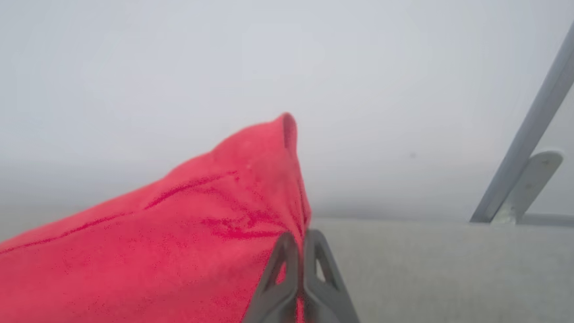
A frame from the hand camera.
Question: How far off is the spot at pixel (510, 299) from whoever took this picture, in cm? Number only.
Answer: 23

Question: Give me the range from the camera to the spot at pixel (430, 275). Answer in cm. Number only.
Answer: 25

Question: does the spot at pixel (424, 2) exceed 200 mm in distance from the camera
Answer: Yes.

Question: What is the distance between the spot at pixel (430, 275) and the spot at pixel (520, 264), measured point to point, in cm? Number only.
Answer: 7

